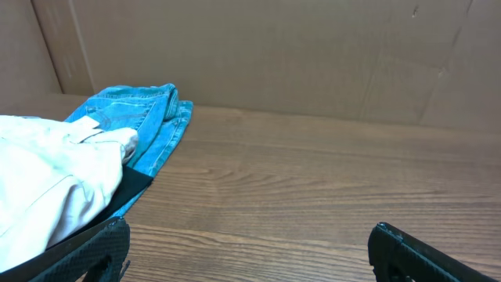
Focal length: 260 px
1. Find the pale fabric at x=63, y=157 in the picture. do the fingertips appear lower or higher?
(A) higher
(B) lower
(B)
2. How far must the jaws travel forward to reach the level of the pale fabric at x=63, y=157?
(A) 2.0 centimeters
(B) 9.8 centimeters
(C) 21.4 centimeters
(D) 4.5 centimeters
(C)
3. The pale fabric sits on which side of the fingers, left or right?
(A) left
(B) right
(A)
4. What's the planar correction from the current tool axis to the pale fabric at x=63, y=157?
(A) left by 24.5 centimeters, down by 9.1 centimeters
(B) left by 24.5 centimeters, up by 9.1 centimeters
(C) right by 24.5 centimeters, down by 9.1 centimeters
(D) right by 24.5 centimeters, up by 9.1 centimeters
(A)
